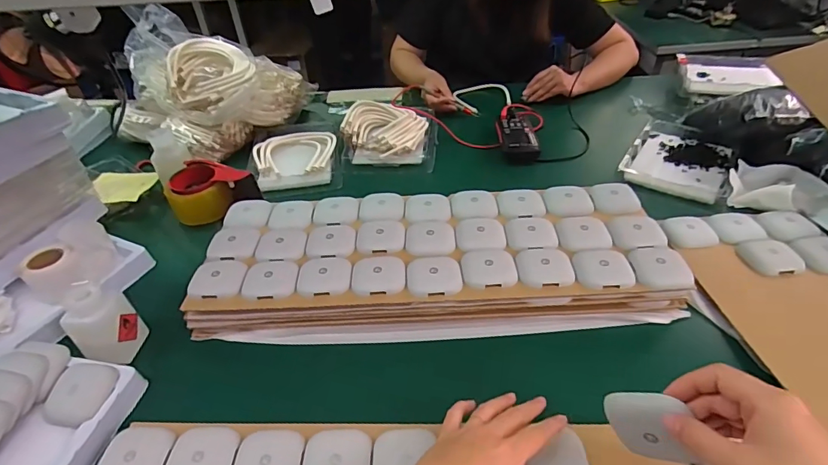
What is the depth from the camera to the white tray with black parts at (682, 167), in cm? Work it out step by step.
Edge pixels: (619, 164), (725, 195)
Actual size across the view ≈ 20.1 cm
Apparent size = sqrt((725 - 619)^2 + (195 - 164)^2) = 110 px
Focal length ≈ 450 px
Depth = focal length * actual size / apparent size = 450 * 20.1 / 110 = 82.2 cm
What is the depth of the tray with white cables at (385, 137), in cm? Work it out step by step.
Edge pixels: (340, 132), (430, 132)
Actual size across the view ≈ 18.3 cm
Apparent size = 430 - 340 = 90 px
Depth = focal length * actual size / apparent size = 450 * 18.3 / 90 = 91.5 cm
